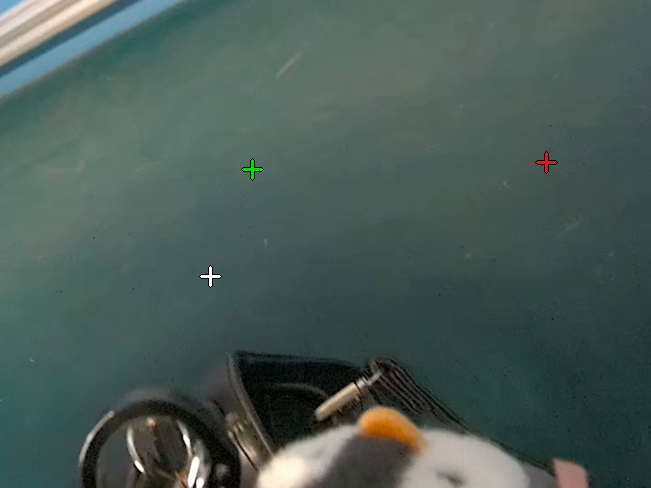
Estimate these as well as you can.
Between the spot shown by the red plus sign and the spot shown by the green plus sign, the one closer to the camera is the spot shown by the red plus sign.
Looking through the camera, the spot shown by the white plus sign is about 42.0 centimetres away.
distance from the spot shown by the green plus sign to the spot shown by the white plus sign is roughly 8.2 centimetres
